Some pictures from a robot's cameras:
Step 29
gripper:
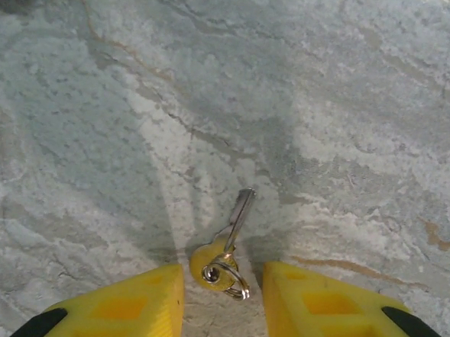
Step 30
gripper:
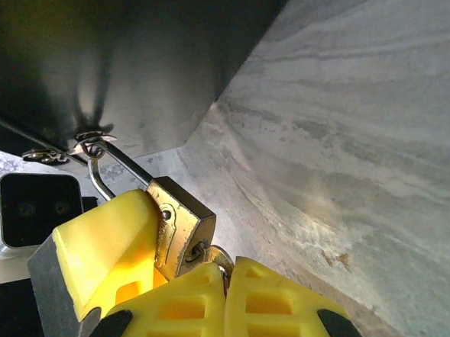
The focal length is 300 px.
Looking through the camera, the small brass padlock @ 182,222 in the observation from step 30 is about 92 mm away.
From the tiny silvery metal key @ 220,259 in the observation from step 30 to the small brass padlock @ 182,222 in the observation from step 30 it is 16 mm.
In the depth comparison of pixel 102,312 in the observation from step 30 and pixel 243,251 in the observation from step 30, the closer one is pixel 102,312 in the observation from step 30.
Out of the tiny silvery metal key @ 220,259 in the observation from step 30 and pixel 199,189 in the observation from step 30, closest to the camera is the tiny silvery metal key @ 220,259 in the observation from step 30.
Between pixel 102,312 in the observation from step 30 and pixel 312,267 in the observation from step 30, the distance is 66 mm.
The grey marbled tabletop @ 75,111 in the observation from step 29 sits 92 mm from the camera.
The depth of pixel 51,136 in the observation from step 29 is 94 mm.
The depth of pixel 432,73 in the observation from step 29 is 86 mm.
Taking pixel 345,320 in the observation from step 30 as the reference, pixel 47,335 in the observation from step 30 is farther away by 45 mm.
